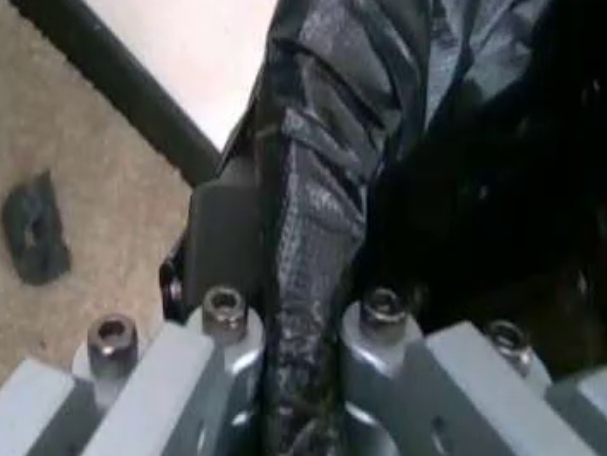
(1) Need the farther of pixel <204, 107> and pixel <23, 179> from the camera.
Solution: Pixel <204, 107>.
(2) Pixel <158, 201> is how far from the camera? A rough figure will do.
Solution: 53 centimetres.
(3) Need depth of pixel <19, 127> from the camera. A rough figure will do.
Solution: 41 centimetres.
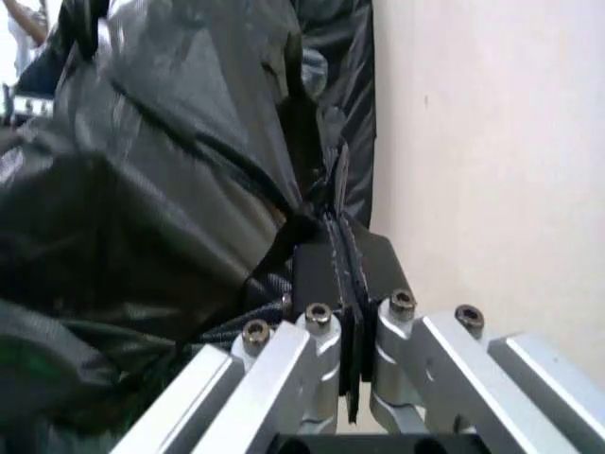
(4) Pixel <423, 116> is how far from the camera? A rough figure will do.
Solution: 39 centimetres.
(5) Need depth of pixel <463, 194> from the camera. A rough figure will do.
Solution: 38 centimetres.
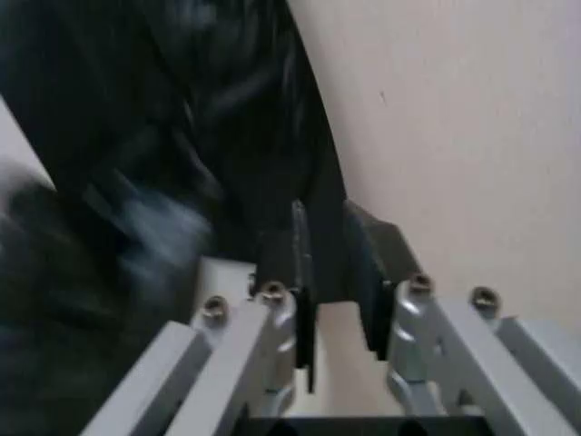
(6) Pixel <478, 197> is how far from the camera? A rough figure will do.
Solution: 31 centimetres.
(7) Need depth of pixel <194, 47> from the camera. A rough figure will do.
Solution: 31 centimetres.
